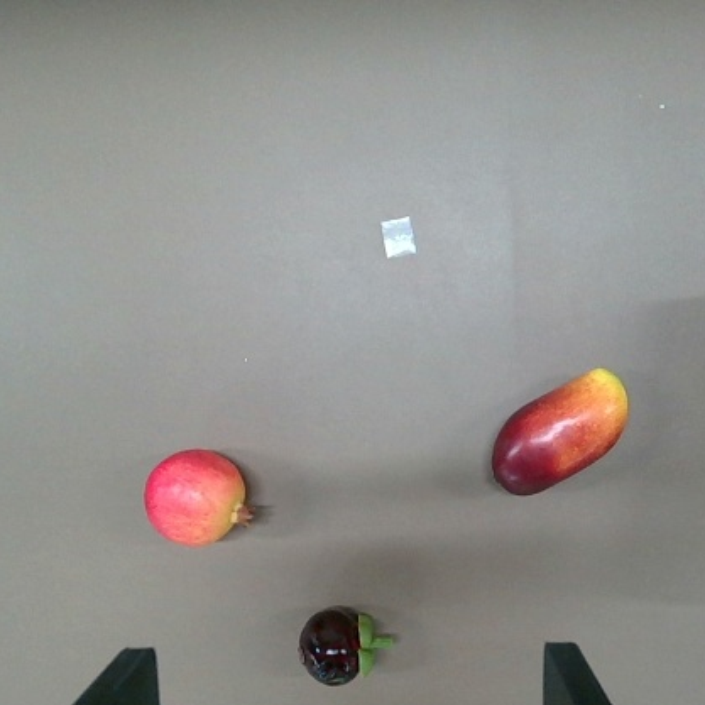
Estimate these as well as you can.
Operator: If a cloth is pulled across the picture starting from the right edge, which gets covered first: the small dark purple fruit at 337,646 or the oblong red-yellow fruit at 558,431?
Robot: the oblong red-yellow fruit
Operator: If someone meant to list the round red fruit at 196,497 and the oblong red-yellow fruit at 558,431 from right to left but mistakenly went left to right, which would they name first, the round red fruit at 196,497 or the oblong red-yellow fruit at 558,431?
Robot: the round red fruit
Operator: Is a leftward move in the image the correct choice for getting from the small dark purple fruit at 337,646 to the round red fruit at 196,497?
Robot: yes
